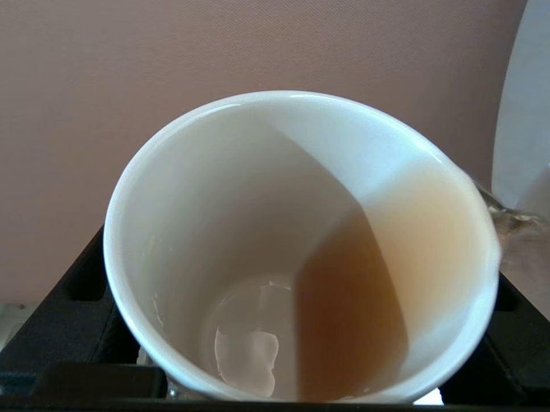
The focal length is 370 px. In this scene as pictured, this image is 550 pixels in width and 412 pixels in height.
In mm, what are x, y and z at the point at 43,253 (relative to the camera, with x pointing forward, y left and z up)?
(364, 239, -49)

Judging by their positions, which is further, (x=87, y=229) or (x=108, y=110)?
(x=87, y=229)

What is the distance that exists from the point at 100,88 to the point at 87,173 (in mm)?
82

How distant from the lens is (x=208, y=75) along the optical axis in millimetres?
291

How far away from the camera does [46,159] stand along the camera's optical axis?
312 mm

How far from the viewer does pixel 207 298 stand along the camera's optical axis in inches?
6.12

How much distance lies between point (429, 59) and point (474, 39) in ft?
0.115

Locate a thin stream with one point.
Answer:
(509, 220)

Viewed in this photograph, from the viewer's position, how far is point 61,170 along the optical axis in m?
0.320

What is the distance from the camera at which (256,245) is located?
155 mm

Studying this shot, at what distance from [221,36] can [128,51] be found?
0.071 m

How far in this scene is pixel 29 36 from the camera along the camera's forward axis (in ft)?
0.837

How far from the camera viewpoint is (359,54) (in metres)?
0.298

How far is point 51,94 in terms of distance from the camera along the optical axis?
282 mm

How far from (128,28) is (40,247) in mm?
238

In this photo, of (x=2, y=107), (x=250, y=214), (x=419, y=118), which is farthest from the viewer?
(x=419, y=118)

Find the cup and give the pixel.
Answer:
[246, 188]

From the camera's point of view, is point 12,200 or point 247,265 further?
point 12,200

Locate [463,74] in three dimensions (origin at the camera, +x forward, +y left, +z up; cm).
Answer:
(31.8, -15.4, 10.9)
